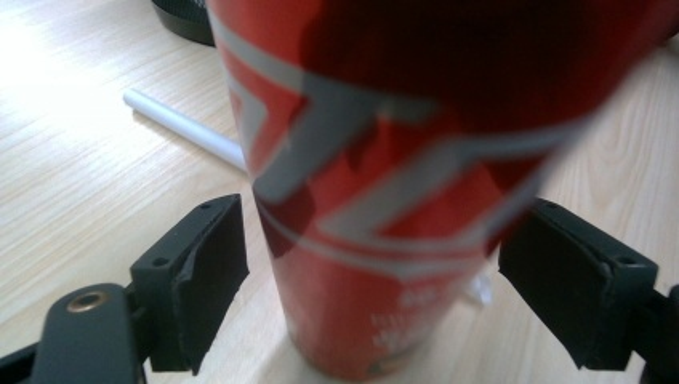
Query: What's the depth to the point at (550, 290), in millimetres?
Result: 79 mm.
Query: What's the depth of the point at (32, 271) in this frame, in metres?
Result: 0.149 m.
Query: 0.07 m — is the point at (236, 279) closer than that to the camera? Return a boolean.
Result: False
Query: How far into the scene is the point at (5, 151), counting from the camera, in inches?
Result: 7.5 in.
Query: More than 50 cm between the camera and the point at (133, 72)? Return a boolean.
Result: False
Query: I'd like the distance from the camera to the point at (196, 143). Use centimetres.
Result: 20.2 cm.
